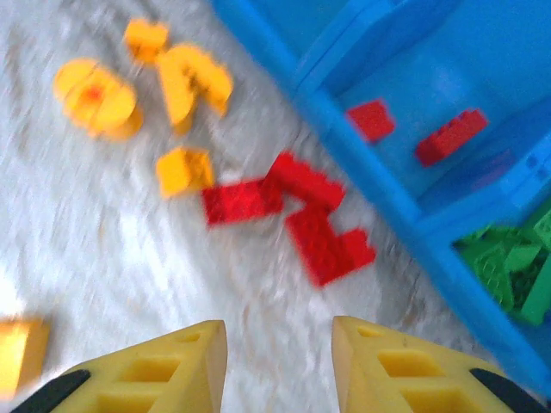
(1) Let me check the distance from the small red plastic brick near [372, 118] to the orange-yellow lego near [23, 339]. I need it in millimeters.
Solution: 305 millimeters
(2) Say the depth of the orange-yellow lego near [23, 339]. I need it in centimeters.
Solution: 21.5 centimeters
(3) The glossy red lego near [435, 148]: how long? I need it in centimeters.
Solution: 7.1 centimeters
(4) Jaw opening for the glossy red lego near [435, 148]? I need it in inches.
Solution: 1.0 inches
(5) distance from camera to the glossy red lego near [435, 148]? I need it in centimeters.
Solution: 30.4 centimeters
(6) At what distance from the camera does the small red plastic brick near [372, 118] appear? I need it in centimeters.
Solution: 29.2 centimeters
